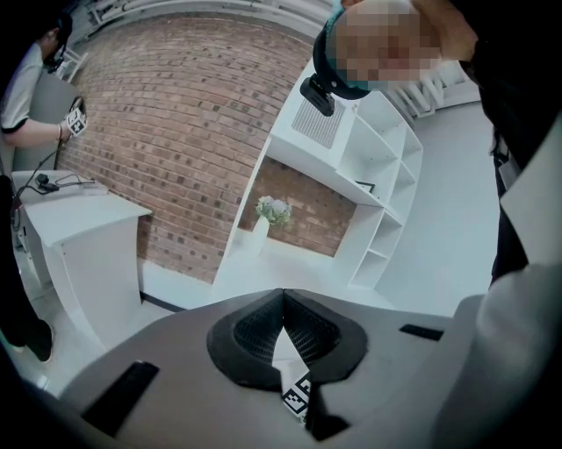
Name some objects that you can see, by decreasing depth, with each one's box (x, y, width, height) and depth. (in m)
white cabinet: [266, 61, 156, 228]; 0.699 m
white flower vase: [249, 217, 21, 40]; 0.605 m

